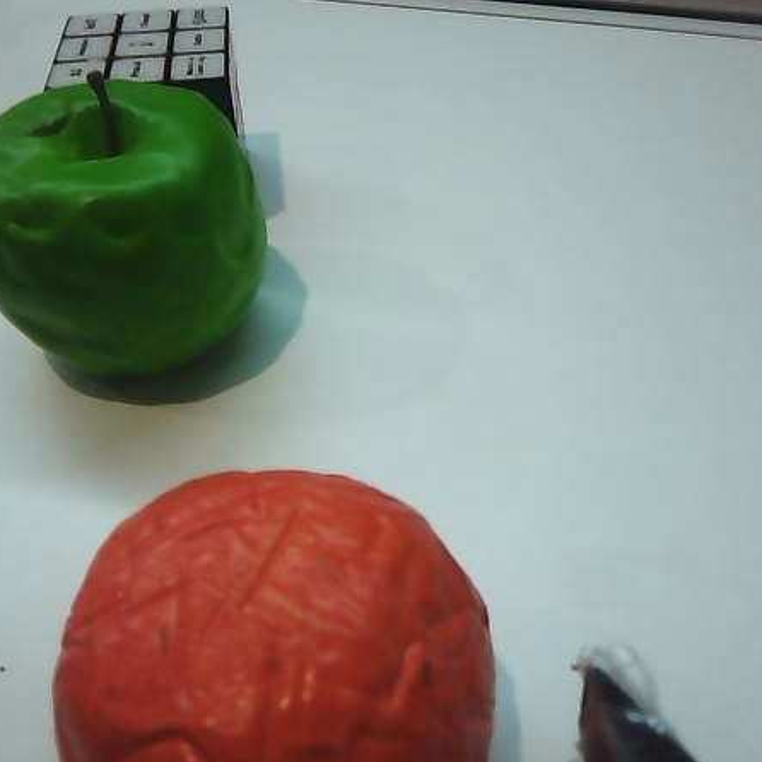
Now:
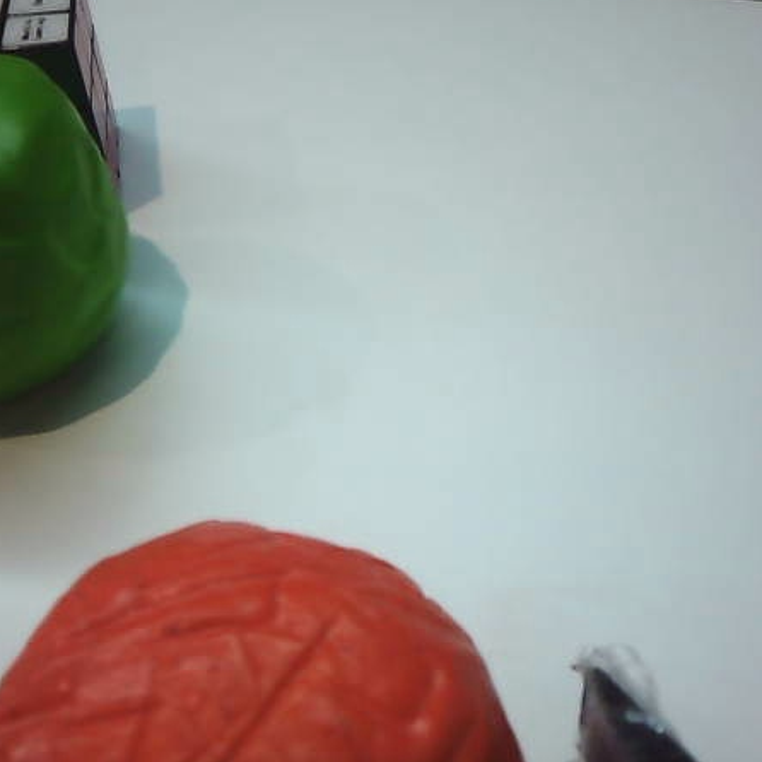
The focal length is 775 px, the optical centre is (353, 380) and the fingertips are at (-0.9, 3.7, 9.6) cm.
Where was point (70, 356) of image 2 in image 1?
[217, 339]
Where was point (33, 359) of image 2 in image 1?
[190, 339]
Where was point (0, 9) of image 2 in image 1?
[167, 48]
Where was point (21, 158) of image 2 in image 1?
[201, 173]
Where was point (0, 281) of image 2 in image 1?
[176, 272]
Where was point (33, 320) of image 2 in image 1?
[195, 306]
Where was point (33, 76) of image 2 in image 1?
[206, 106]
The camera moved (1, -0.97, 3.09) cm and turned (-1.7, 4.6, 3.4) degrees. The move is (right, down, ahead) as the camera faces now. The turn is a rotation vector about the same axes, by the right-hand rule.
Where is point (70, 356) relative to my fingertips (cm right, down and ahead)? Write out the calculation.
Match in image 1: (217, 339)
Lens distortion: small
With the camera's turn undone = (217, 339) rotated by (1.7, -4.6, -3.4) degrees = (149, 325)
Parallax in x = 149 − 70 = 79 px
Pixels from centre = 149 − 353 = -204 px
Depth = (focal length × move right − pixels from centre × move ahead) ÷ parallax = (775 × 1 − (-204) × 3.09) ÷ 79 = (775 − (-630.36)) ÷ 79 = 1405.36 ÷ 79 = 17.8 cm
Right of the camera = (x − centre x) × depth ÷ focal length = (70 − 353) × 17.8 ÷ 775 = -6.5 cm
Down from the camera = (y − centre y) × depth ÷ focal length = (356 − 380) × 17.8 ÷ 775 = -0.6 cm
From the fingertips = (right, down, depth) − fingertips = (-6.5, -0.6, 17.8) − (-0.9, 3.7, 9.6) = (-5.6, -4.3, 8.2) cm
Between the fingers? no
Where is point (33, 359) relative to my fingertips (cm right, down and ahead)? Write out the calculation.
Match in image 1: (190, 339)
Lens distortion: small
With the camera's turn undone = (190, 339) rotated by (1.7, -4.6, -3.4) degrees = (121, 327)
Parallax in x = 121 − 33 = 88 px
Pixels from centre = 121 − 353 = -232 px
Depth = (focal length × move right − pixels from centre × move ahead) ÷ parallax = (775 × 1 − (-232) × 3.09) ÷ 88 = (775 − (-716.88)) ÷ 88 = 1491.88 ÷ 88 = 17.0 cm
Right of the camera = (x − centre x) × depth ÷ focal length = (33 − 353) × 17.0 ÷ 775 = -7.0 cm
Down from the camera = (y − centre y) × depth ÷ focal length = (359 − 380) × 17.0 ÷ 775 = -0.5 cm
From the fingertips = (right, down, depth) − fingertips = (-7.0, -0.5, 17.0) − (-0.9, 3.7, 9.6) = (-6.1, -4.2, 7.4) cm
Between the fingers? no
